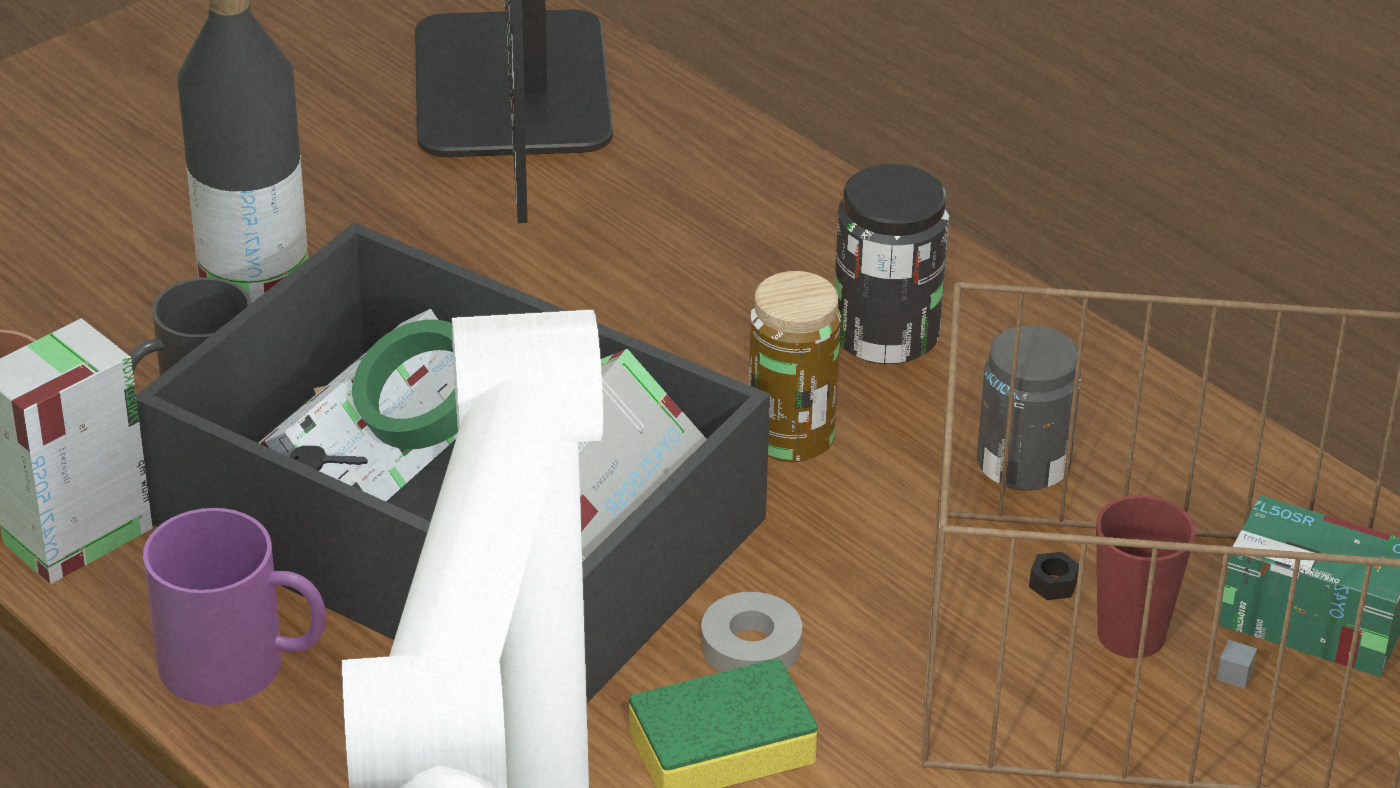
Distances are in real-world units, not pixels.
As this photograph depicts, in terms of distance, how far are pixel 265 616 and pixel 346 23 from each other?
33.99 inches

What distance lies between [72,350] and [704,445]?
455 mm

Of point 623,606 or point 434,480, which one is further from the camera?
point 434,480

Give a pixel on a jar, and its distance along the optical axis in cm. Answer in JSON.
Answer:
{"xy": [891, 263], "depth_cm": 246.5}

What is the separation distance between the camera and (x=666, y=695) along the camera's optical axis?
2.188 meters

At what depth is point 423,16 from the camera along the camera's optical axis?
9.597 ft

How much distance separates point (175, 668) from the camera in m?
2.214

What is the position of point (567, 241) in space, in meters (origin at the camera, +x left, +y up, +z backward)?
(0.110, 0.127, -2.657)

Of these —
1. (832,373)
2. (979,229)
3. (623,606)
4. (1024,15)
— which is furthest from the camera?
(1024,15)

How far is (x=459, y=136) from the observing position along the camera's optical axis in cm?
275.7

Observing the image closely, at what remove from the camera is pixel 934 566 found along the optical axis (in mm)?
2341

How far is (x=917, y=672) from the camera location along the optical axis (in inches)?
89.04

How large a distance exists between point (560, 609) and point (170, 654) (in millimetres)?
470

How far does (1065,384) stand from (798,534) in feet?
0.745

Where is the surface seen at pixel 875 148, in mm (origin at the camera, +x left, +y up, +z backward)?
(-223, 312, -4052)

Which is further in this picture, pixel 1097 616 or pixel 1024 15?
pixel 1024 15

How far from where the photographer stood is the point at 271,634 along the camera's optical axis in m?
2.223

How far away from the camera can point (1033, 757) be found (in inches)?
86.53
